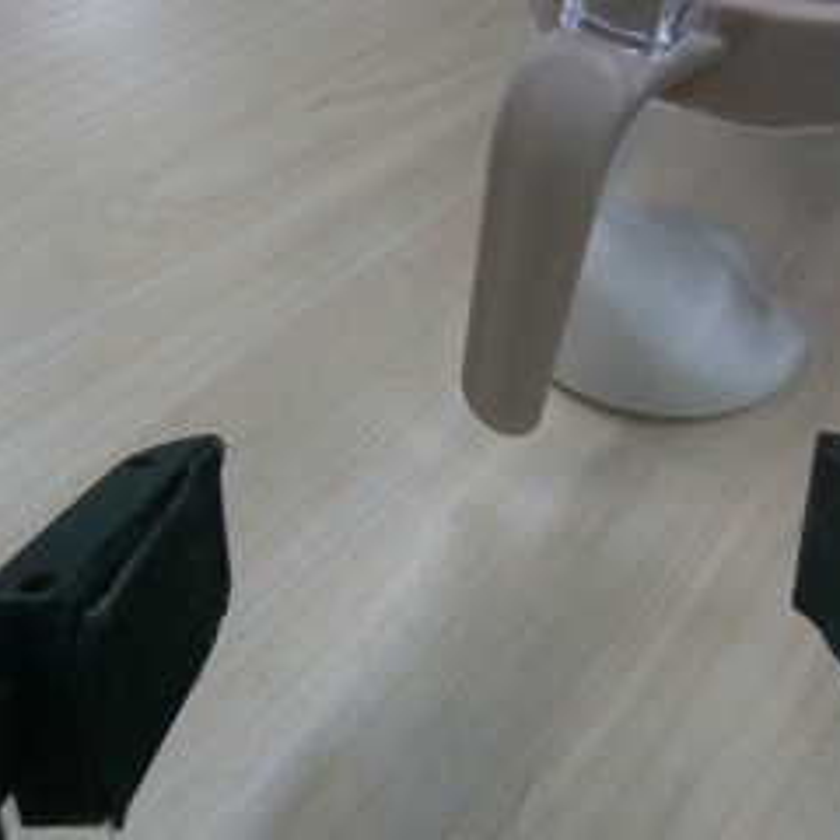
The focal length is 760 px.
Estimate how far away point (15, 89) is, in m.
0.257
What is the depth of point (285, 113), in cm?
25.4
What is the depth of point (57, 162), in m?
0.232
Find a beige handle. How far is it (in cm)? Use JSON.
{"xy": [582, 89], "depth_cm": 10.1}
